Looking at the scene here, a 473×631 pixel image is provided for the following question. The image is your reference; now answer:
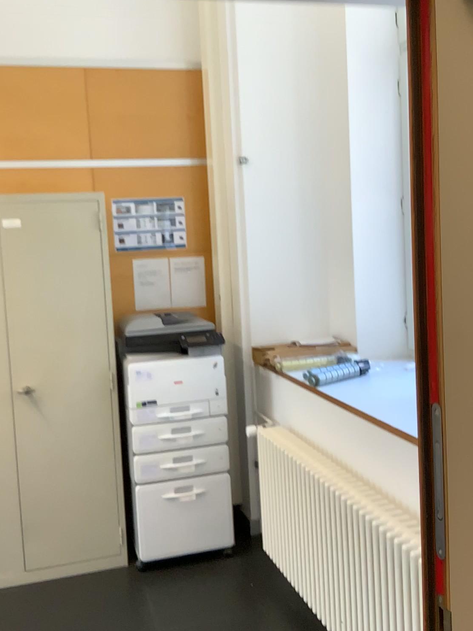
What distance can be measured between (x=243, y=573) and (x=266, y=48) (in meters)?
2.68

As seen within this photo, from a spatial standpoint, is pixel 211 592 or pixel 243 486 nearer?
pixel 211 592

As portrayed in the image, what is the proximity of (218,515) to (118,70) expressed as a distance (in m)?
2.47

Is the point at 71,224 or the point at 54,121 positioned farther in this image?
the point at 54,121

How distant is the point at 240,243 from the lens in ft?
12.3

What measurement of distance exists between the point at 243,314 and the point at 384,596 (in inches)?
73.1

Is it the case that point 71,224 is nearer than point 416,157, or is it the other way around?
point 416,157

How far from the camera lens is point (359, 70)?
11.7 ft

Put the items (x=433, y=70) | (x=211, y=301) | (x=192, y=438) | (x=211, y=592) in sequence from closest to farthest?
(x=433, y=70)
(x=211, y=592)
(x=192, y=438)
(x=211, y=301)

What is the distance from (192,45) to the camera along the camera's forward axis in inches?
153

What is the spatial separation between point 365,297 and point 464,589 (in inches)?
104

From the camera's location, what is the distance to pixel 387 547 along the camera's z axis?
2.16 m

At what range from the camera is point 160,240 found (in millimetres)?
3975

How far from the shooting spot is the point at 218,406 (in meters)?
3.50

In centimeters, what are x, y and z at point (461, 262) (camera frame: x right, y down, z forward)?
(32, -8, 98)

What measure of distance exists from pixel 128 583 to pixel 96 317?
1.29 m

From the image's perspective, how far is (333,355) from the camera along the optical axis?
3572mm

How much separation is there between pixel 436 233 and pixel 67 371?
269cm

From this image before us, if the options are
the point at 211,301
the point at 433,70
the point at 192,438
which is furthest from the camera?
the point at 211,301

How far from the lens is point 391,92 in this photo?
11.5ft

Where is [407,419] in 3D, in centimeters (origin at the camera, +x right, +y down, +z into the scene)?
(63, 38, 256)

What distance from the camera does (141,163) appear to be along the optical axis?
389 centimetres

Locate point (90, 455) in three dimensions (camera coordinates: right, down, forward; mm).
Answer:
(-729, 694, 3450)
